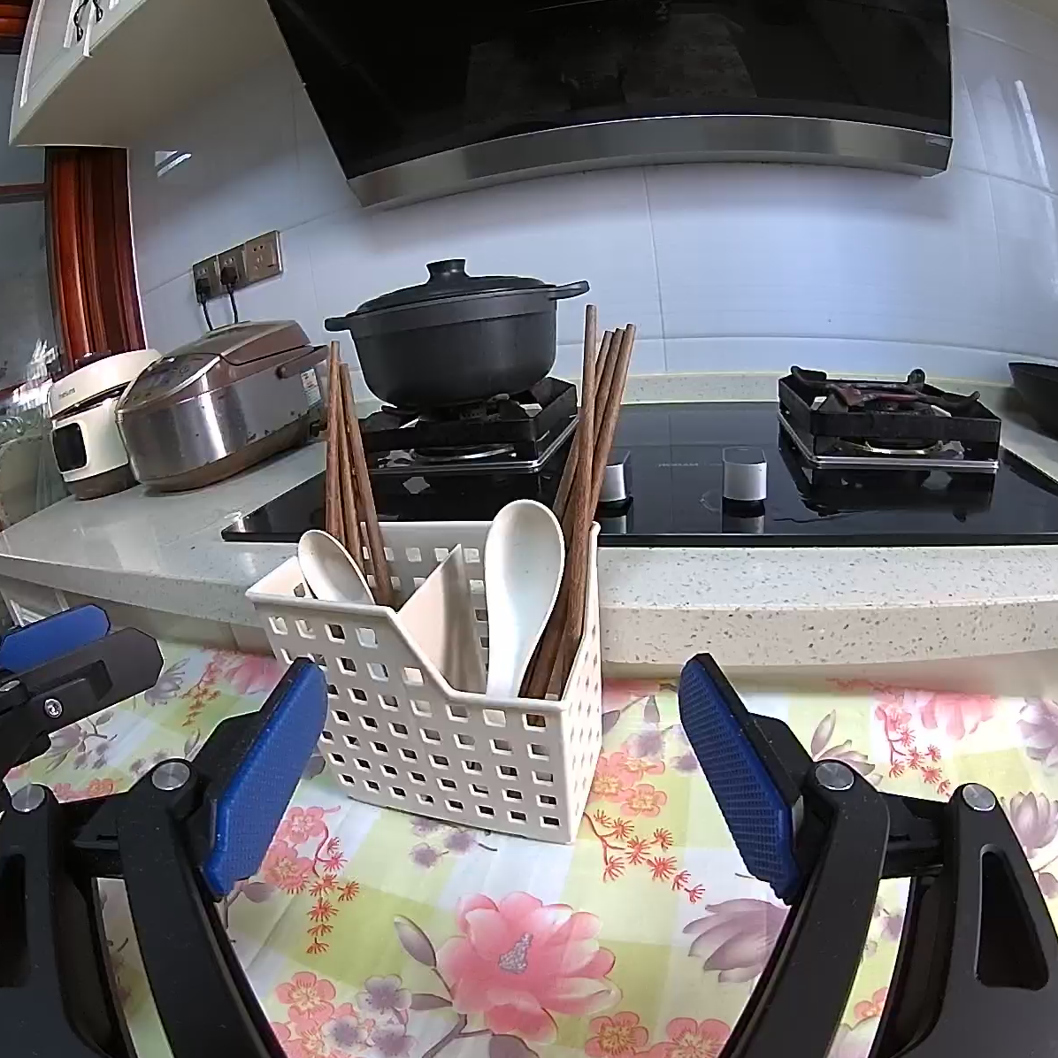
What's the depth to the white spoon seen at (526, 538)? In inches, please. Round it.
9in.
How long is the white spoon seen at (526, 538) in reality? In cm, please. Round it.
8cm.
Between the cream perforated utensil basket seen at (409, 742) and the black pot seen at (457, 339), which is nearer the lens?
The cream perforated utensil basket.
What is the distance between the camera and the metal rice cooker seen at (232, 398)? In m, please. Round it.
0.67m.
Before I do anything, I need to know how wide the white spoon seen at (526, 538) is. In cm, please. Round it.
3cm.
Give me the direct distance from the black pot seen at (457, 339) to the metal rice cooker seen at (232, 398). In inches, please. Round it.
15in.
